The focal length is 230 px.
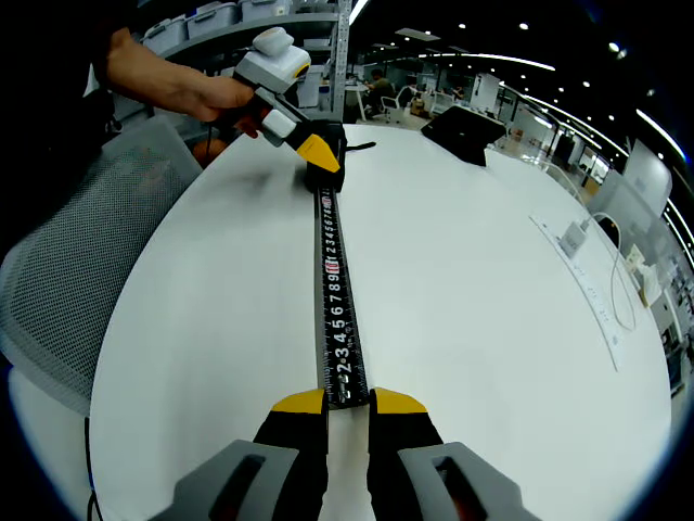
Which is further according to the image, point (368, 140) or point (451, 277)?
point (368, 140)

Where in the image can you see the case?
(337, 172)

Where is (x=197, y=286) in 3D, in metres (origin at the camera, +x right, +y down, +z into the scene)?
(-0.132, 0.008, 0.168)

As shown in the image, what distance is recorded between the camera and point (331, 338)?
136 millimetres

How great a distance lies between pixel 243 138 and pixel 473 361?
642mm

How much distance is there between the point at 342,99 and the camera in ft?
2.733

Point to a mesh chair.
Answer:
(77, 272)

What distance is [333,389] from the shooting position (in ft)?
0.365

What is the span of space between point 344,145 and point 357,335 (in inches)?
8.54

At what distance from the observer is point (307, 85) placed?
2.826 ft

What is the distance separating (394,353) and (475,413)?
0.244 ft

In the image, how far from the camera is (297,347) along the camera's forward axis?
0.475 feet

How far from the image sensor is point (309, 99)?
941mm

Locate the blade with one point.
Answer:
(335, 315)

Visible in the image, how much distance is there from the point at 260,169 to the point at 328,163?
171mm

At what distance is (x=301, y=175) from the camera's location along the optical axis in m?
0.306

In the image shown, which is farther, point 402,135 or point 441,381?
point 402,135

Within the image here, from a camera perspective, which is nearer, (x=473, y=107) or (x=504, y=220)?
(x=504, y=220)

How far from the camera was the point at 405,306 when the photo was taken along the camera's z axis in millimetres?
172

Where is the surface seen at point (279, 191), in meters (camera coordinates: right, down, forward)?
(-0.091, -0.109, 0.271)
